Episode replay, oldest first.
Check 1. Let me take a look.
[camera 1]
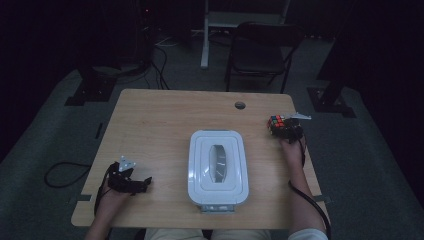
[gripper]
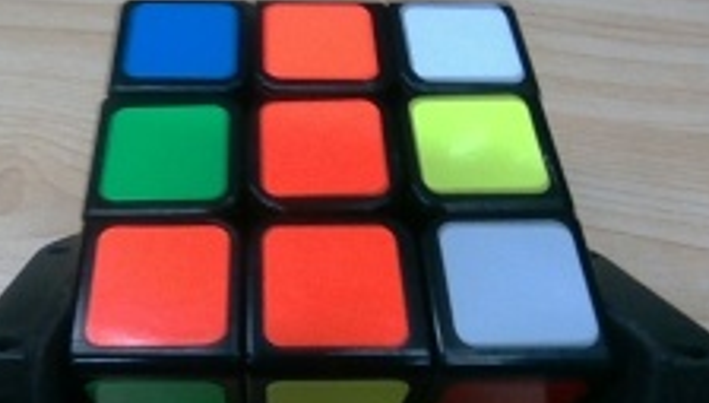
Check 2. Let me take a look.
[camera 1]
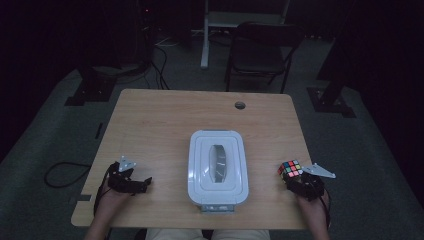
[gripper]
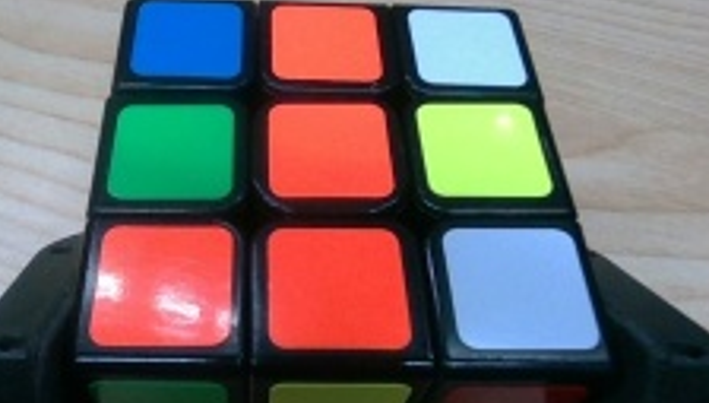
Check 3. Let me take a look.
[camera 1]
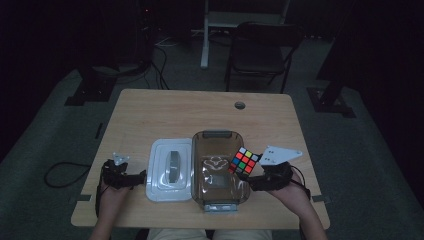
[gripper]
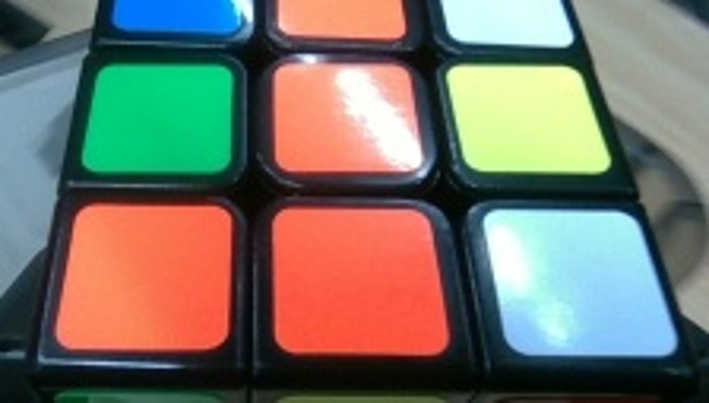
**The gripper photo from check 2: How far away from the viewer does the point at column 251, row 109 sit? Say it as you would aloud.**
Seventy-eight millimetres

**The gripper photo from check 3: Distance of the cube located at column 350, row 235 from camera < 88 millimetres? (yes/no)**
Yes

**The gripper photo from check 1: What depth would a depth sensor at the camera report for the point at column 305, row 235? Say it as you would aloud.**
Seventy millimetres

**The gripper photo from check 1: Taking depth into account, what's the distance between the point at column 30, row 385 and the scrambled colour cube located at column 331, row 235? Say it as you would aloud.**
Thirty-two millimetres

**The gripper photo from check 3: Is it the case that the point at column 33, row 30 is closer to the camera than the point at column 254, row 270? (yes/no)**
No

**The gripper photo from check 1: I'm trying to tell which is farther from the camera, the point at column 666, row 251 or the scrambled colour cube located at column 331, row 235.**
The point at column 666, row 251

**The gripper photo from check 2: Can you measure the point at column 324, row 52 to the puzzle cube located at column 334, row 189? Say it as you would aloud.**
Nineteen millimetres

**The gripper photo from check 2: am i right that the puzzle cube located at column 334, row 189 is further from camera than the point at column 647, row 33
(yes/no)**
No

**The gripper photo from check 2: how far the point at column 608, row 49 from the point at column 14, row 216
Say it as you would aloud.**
One hundred fifty-one millimetres

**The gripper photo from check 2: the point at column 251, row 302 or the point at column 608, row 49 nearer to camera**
The point at column 251, row 302

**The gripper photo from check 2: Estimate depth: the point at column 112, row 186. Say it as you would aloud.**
Sixty-eight millimetres

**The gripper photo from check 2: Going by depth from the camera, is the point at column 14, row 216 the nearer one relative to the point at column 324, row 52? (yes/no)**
No

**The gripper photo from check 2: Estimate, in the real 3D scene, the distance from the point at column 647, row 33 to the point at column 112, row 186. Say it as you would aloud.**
One hundred sixty-seven millimetres

